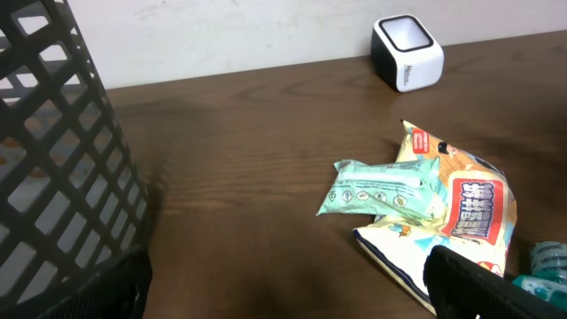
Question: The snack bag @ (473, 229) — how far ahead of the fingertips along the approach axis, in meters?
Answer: approx. 0.132m

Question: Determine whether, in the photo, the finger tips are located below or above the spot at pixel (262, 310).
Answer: above

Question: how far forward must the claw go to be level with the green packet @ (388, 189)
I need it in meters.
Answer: approx. 0.172m

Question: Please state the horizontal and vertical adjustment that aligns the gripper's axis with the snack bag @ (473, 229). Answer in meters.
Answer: right by 0.168m / down by 0.095m

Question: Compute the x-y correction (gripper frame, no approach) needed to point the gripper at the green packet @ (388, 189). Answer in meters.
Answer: right by 0.102m / down by 0.079m

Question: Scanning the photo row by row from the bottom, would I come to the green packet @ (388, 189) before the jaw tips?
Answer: no

